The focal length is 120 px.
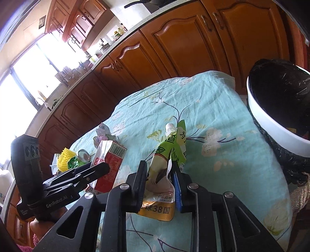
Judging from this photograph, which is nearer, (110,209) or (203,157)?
(110,209)

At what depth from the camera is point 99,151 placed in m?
0.19

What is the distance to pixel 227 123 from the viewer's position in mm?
155

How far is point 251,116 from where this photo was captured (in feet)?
0.46

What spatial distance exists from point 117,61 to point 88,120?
763mm

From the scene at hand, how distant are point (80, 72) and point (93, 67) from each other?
0.45 metres

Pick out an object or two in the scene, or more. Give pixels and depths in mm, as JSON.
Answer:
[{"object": "green spouted drink pouch", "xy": [166, 161], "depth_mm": 117}]

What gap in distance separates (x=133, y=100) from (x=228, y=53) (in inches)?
24.57

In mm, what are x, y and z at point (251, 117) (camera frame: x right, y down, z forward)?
(140, -23, 137)

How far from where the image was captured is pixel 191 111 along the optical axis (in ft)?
0.71

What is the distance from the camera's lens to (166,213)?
0.08m

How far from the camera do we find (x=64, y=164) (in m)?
0.34

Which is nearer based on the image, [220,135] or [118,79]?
[220,135]

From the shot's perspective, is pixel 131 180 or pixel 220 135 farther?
pixel 220 135

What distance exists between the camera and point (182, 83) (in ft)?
1.00

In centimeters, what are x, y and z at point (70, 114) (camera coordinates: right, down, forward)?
(-98.3, -21.0, 107.8)

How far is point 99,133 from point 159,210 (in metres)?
0.23

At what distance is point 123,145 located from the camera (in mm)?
274
